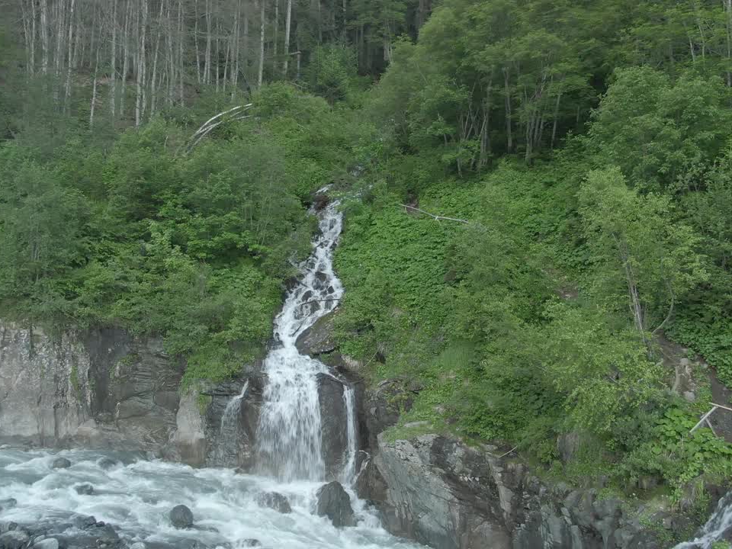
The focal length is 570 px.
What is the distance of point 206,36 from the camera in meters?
31.0

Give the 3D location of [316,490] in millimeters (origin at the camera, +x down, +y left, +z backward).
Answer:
(5295, 1239, -13899)

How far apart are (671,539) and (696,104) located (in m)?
9.25

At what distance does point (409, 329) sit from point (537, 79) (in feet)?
32.7

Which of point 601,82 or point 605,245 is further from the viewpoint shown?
point 601,82

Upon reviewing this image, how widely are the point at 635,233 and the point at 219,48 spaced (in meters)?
27.9

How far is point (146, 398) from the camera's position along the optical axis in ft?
51.3

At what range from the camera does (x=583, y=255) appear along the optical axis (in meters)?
15.3

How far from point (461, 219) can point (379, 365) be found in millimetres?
5642

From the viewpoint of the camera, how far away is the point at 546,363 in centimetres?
1105

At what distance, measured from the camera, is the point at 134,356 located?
15.9 meters

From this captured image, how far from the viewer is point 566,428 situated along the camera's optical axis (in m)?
11.2

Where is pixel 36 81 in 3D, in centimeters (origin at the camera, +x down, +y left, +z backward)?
(-820, 1398, -2314)

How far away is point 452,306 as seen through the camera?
1496 centimetres

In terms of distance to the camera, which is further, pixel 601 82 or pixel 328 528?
pixel 601 82

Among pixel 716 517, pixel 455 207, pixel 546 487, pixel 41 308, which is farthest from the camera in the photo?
pixel 455 207

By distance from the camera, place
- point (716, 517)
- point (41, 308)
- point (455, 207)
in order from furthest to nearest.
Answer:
point (455, 207) > point (41, 308) > point (716, 517)

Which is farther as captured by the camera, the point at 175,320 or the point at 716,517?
the point at 175,320

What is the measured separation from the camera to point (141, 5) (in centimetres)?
2867

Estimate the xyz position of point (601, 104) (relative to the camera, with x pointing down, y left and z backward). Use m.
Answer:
(-4.67, -6.45, -16.23)

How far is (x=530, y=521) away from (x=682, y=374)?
409 centimetres

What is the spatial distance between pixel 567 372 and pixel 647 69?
30.6 feet

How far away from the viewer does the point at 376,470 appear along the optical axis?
13.7m
